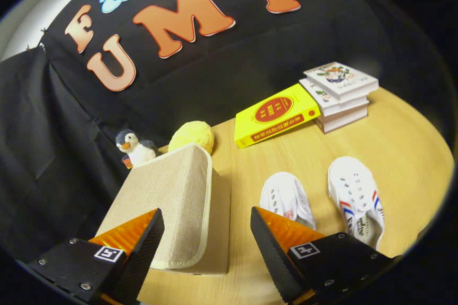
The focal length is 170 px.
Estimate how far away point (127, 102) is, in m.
0.885
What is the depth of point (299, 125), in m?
0.459
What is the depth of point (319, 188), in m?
0.271
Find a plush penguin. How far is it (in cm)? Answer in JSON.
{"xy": [142, 151], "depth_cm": 68.0}
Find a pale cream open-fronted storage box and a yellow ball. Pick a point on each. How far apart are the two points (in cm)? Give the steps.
Pale cream open-fronted storage box: at (174, 184), depth ≈ 26.3 cm
Yellow ball: at (196, 132), depth ≈ 53.1 cm
Gap across the image ≈ 10.9 cm
Depth gap = 53.1 − 26.3 = 26.8 cm
Distance = √(gap across the image² + depth gap²) = √(10.9² + 26.8²) = 28.9 cm
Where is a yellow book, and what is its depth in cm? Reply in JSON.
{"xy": [285, 110], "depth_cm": 44.7}
